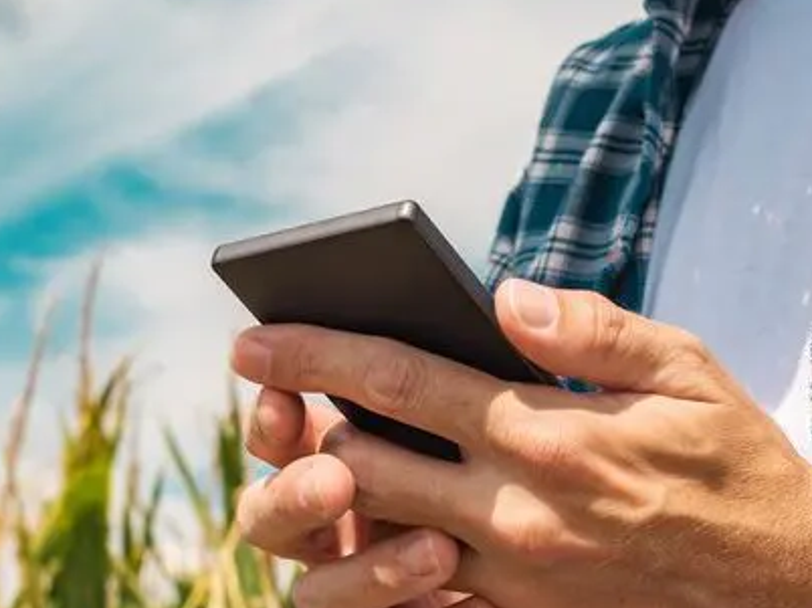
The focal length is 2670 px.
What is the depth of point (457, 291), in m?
0.72
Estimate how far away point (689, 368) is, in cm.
72.2
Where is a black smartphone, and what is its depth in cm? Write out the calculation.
Position in the image: (378, 297)
Endpoints: (225, 245), (556, 382)
Span in pixels = sqrt((556 - 225)**2 + (382 - 245)**2) = 358 px
Real span ~ 9.8 cm
Depth = focal length * real span / span in pixels = 2670 * 9.8 / 358 = 73.1 cm
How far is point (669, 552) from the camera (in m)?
0.73
